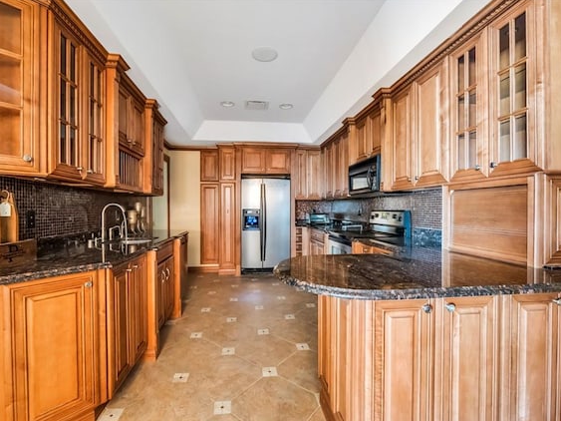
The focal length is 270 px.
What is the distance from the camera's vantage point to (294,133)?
194 inches

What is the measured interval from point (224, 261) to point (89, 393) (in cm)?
348

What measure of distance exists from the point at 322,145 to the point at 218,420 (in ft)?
14.2

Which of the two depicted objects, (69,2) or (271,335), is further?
(271,335)

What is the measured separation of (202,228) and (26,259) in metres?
3.58

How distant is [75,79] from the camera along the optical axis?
1.74m

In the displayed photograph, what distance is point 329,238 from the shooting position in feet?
12.0

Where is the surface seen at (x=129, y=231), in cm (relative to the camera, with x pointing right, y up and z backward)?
(-178, -25, -310)

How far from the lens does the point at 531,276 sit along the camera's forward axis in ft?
4.09

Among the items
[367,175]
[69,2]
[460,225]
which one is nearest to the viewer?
[69,2]

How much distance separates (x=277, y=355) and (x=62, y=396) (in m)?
1.46

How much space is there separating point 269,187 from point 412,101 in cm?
303

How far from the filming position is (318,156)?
17.0ft

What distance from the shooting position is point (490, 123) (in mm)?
1590

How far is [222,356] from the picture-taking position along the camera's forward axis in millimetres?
2253

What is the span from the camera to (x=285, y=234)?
5045 millimetres

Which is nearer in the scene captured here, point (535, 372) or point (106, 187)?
point (535, 372)

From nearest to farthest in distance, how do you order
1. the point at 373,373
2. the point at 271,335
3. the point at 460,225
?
1. the point at 373,373
2. the point at 460,225
3. the point at 271,335

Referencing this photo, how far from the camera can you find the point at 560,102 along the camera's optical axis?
133 centimetres

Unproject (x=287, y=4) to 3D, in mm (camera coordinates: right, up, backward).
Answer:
(48, 1521, -2008)

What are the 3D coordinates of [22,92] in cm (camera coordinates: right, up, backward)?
(-139, 64, -141)

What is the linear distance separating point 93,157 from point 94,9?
3.08ft
